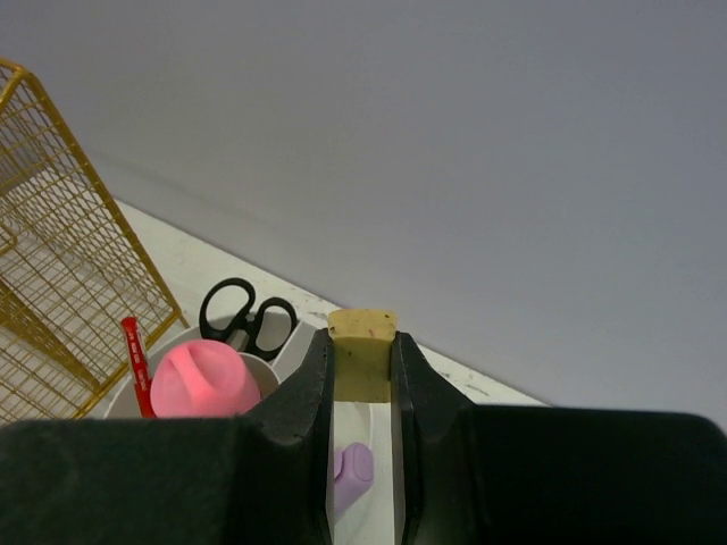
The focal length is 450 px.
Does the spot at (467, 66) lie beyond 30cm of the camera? nope
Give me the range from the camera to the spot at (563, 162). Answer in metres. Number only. 0.20
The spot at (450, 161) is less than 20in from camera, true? yep
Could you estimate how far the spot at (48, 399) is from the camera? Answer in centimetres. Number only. 34
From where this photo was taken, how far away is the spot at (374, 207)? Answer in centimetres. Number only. 29
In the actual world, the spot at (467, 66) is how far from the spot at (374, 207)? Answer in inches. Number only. 4
